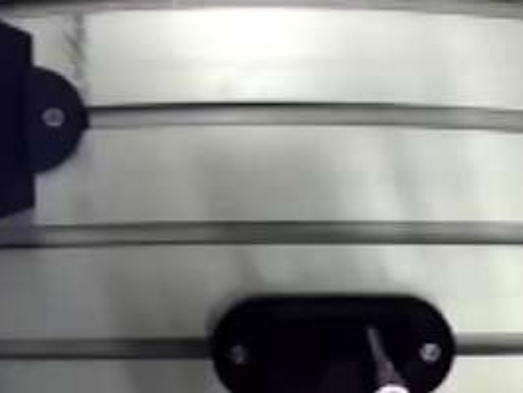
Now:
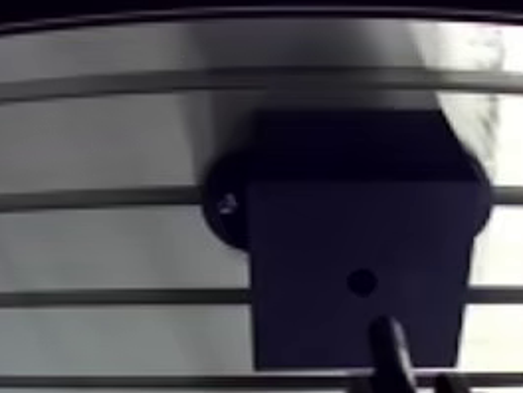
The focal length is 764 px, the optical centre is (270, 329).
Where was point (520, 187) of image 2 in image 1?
[115, 106]
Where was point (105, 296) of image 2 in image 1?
out of view
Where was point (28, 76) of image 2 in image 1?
out of view
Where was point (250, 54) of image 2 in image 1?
out of view
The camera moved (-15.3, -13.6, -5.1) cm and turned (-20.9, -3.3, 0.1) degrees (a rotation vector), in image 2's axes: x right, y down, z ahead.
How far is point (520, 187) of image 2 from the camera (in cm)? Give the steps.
Match in image 1: (115, 106)
Lens distortion: too large to triangulate
Estimated depth ≈ 30.9 cm
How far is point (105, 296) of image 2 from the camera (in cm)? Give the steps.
Match in image 1: out of view, so can't triangulate
Estimated depth ≈ 34.3 cm
